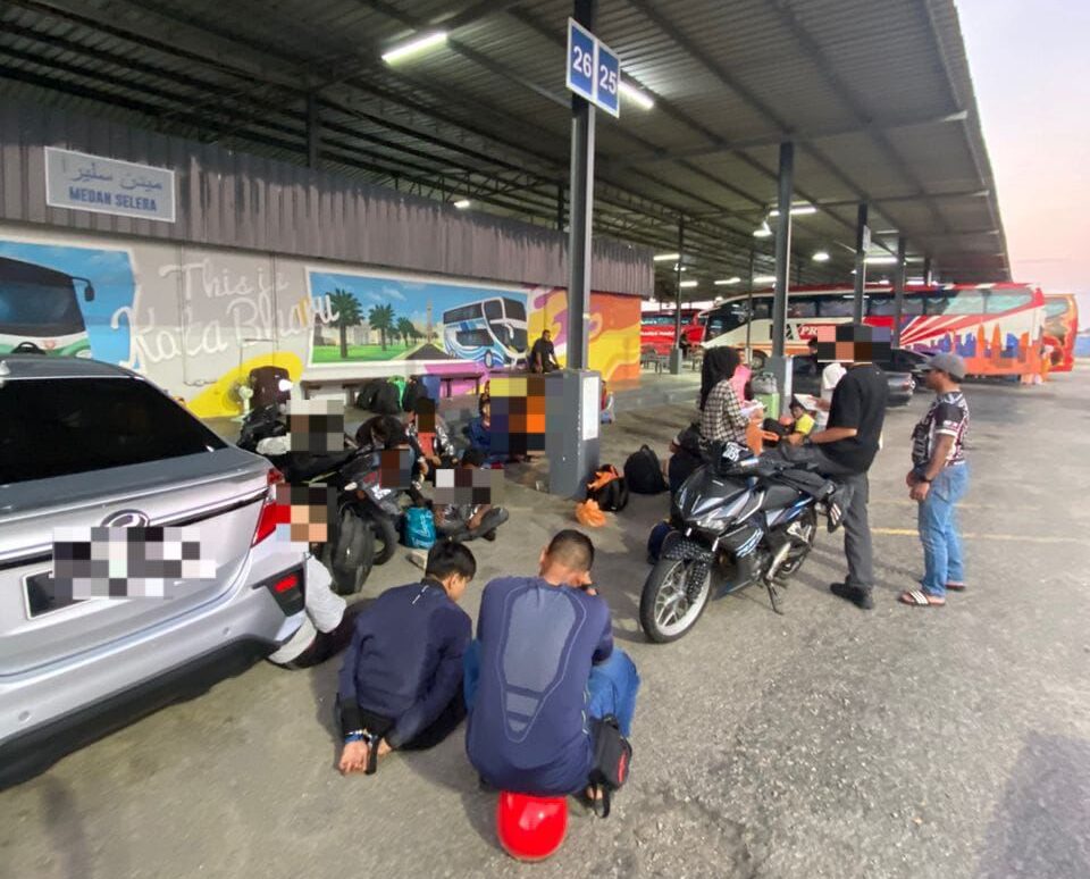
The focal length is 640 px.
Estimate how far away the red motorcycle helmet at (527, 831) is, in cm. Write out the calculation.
Edges: (495, 826), (567, 826)
True size ≈ 24.7 cm
Size in pixels = 567 - 495 = 72 px
Depth = focal length × true size / size in pixels = 640 × 24.7 / 72 = 219.6 cm
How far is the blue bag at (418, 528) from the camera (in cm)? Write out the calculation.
Edges: (420, 506), (420, 549)
True size ≈ 35.7 cm
Size in pixels = 549 - 506 = 43 px
Depth = focal length × true size / size in pixels = 640 × 35.7 / 43 = 531.3 cm
